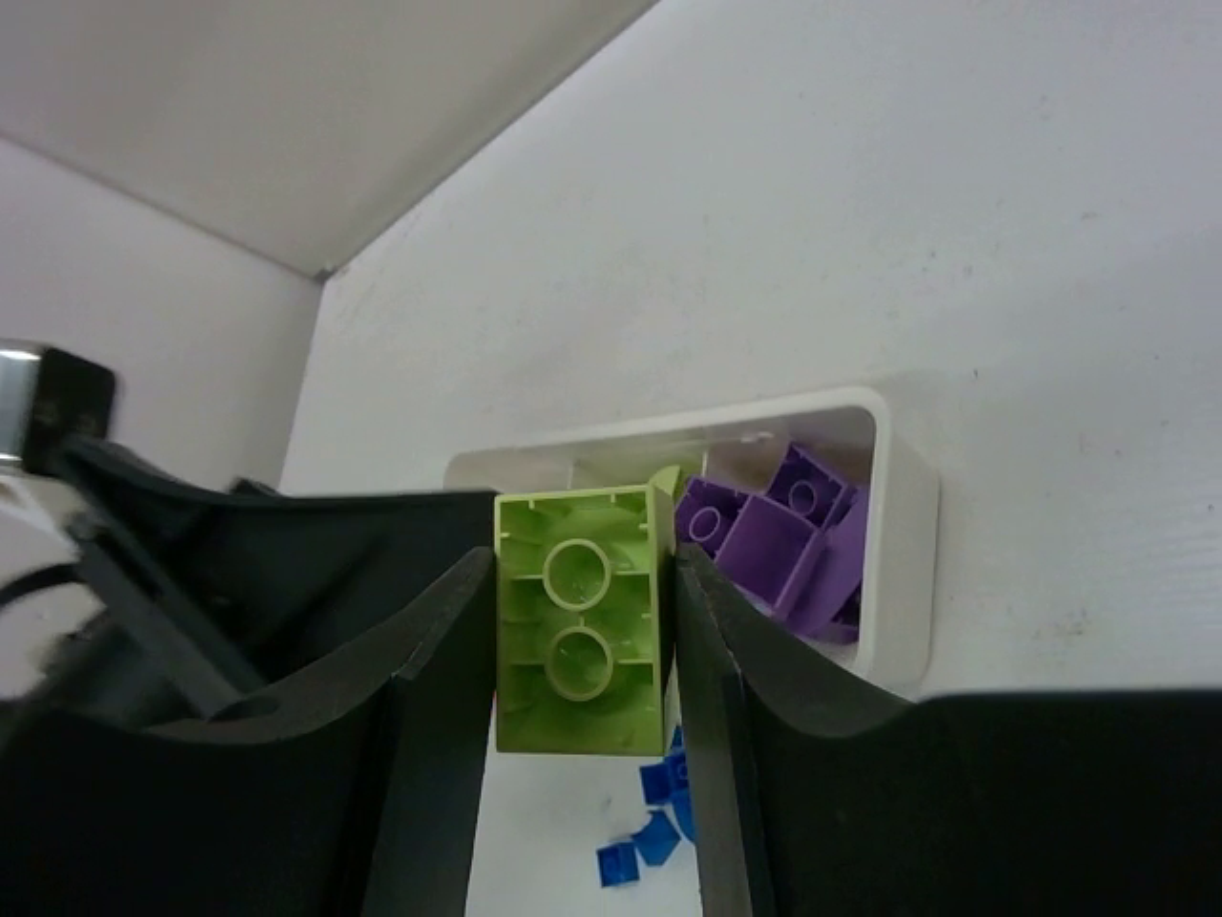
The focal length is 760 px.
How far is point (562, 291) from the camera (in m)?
0.505
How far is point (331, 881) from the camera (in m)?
0.063
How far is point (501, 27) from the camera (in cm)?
58.8
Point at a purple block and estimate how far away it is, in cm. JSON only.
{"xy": [816, 491], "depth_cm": 27.1}
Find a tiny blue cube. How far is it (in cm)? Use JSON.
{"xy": [617, 860], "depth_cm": 33.0}
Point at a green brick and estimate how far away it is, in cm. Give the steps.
Location: (583, 554)
Opposite edges: (584, 491), (584, 751)
Apparent span = 751 − 491 = 260 px
True span ≈ 4.4 cm
Depth = focal length × true span / apparent span = 760 × 4.4 / 260 = 12.9 cm
